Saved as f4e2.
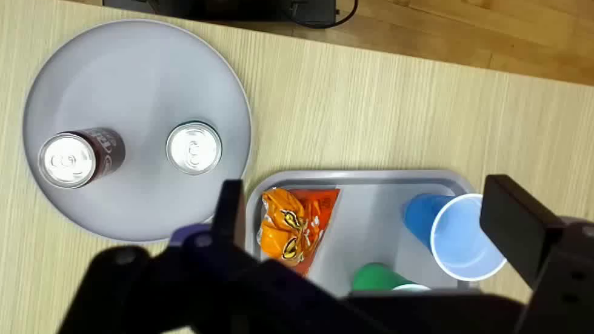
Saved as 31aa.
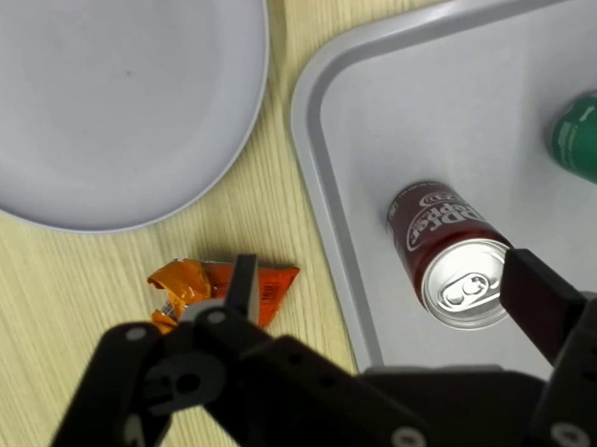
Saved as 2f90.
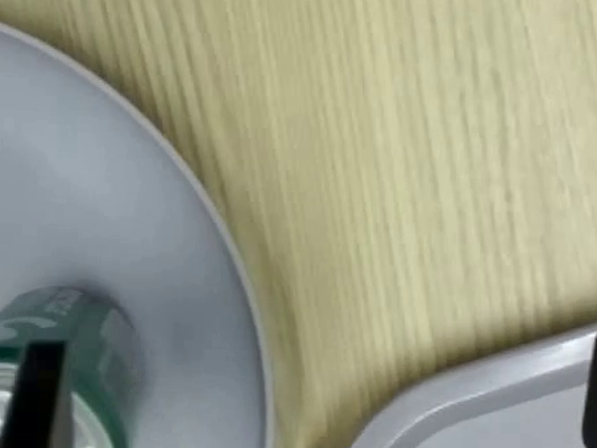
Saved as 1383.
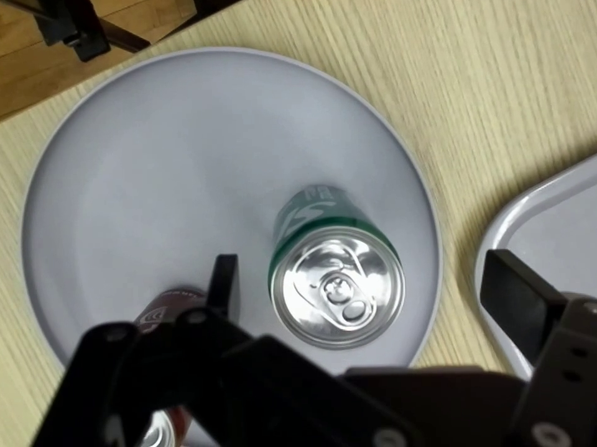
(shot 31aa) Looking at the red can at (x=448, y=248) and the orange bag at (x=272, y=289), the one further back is the orange bag.
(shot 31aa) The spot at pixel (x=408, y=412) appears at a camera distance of 0.072 m.
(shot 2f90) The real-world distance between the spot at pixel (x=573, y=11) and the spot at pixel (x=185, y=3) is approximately 0.118 m.
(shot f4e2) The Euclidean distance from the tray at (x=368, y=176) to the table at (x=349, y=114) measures 0.082 m.
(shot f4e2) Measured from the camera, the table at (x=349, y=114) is 0.567 m away.
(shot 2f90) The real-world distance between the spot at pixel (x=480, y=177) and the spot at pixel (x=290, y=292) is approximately 0.069 m.
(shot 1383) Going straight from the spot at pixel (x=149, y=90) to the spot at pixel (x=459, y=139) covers 0.187 m.
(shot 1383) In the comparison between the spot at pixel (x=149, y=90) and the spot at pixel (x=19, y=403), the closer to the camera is the spot at pixel (x=149, y=90).
